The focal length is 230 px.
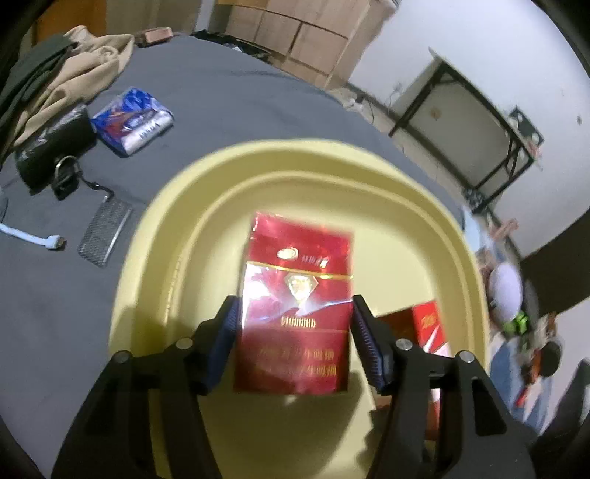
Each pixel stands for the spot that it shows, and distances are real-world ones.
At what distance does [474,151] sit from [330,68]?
1.296 meters

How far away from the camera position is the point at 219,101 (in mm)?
219

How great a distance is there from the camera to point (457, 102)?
1154 mm

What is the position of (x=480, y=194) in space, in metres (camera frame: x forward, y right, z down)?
(1.423, 1.597, -0.425)

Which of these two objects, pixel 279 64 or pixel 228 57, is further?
pixel 279 64

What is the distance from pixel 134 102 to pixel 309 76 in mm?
1614

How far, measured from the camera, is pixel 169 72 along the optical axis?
218 millimetres

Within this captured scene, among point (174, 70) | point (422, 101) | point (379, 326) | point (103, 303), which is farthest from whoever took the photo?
point (422, 101)

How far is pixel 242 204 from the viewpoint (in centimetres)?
12.7

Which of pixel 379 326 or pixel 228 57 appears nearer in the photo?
pixel 379 326

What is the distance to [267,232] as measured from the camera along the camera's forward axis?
0.117m

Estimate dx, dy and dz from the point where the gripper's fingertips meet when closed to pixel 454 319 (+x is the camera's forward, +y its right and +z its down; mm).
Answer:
(11, 129, 24)

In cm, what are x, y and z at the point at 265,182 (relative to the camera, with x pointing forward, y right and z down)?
(12.7, -1.5, -3.5)

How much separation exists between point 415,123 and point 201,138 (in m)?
1.919

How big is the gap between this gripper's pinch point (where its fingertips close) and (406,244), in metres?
0.101

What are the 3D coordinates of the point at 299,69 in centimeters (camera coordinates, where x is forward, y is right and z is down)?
(132.9, 5.2, -129.0)

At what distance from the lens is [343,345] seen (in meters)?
0.104

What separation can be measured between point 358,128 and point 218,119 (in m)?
0.183

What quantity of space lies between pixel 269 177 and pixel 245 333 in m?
0.084

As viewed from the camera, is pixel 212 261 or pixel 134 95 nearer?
pixel 212 261

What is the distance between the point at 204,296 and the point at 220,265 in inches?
0.76

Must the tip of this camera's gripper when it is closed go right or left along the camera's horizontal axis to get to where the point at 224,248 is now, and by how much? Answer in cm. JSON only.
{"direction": "left", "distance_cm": 3.8}

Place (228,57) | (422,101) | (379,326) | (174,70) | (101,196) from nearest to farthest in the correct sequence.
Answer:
(379,326) → (101,196) → (174,70) → (228,57) → (422,101)

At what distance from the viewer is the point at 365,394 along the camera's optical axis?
11.4 cm

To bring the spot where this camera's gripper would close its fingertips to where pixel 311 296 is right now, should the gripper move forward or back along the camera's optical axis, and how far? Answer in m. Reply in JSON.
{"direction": "back", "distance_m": 0.022}

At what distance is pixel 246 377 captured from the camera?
9.1 cm

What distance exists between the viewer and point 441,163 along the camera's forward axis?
5.059 ft
